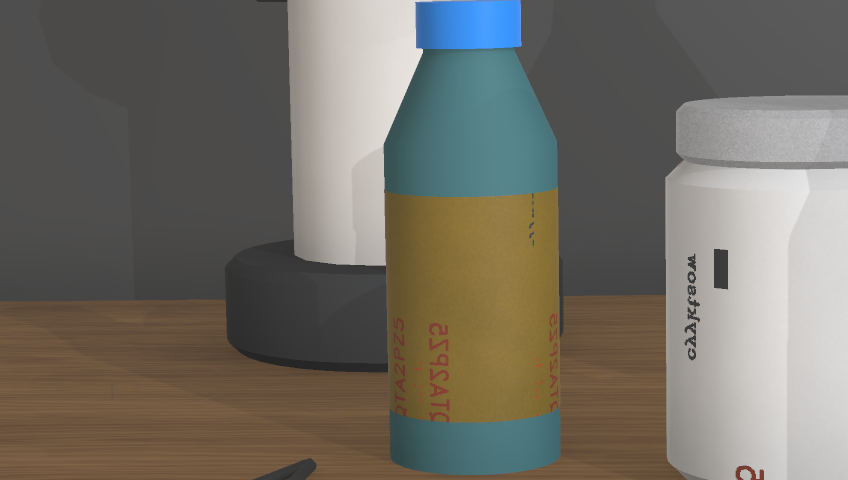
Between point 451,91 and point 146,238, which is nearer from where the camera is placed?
point 451,91

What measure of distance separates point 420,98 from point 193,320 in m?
0.300

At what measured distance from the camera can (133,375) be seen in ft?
2.445

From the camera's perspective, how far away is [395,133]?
23.26 inches

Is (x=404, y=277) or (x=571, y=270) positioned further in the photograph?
(x=571, y=270)

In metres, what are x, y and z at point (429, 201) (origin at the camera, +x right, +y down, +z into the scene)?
(0.002, -0.011, 0.581)

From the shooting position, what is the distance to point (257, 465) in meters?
0.604

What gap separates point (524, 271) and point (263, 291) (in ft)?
0.626

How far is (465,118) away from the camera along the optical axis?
57.9 centimetres

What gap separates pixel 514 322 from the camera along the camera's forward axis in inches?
23.01

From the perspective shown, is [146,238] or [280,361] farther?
[146,238]

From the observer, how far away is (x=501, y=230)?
0.580 m

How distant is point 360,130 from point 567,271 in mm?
181

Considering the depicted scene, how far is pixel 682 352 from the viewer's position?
557 millimetres

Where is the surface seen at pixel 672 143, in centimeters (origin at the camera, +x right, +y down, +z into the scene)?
(10.6, -4.1, 89.7)

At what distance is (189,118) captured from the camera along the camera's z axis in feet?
2.979

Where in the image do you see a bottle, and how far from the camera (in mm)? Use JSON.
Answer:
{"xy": [472, 252], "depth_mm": 579}

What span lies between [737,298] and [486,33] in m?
0.105
